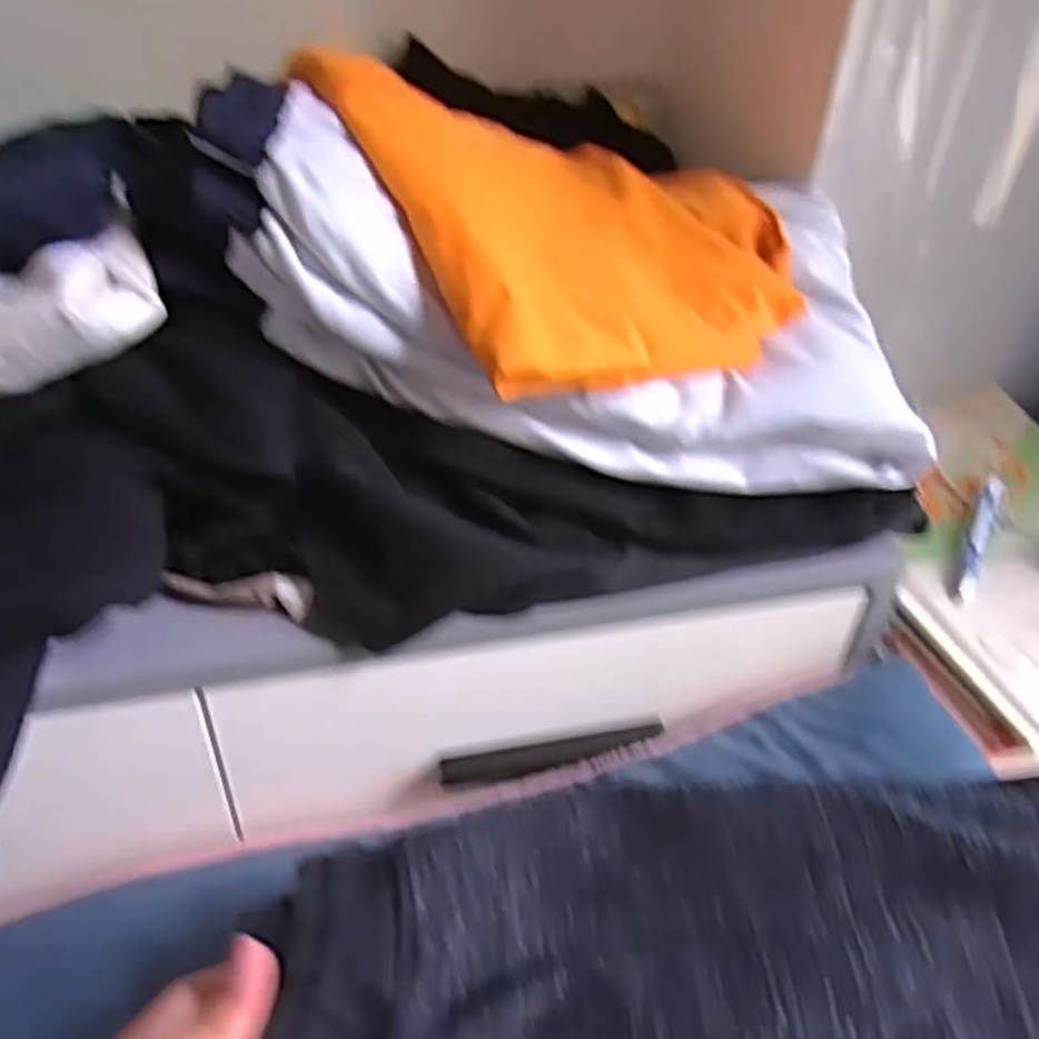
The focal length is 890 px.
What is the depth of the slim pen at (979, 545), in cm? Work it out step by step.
Edge pixels: (1000, 478), (958, 601)
Physical size across the view ≈ 8.8 cm
Size in the image = √((1000 - 958)² + (601 - 478)²) = 130 px
Depth = focal length · physical size / size in the image = 890 · 8.8 / 130 = 60.2 cm
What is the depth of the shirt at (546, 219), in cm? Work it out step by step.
Edge pixels: (288, 74), (787, 240)
Physical size across the view ≈ 30.2 cm
Size in the image = √((787 - 288)² + (240 - 74)²) = 526 px
Depth = focal length · physical size / size in the image = 890 · 30.2 / 526 = 51.1 cm
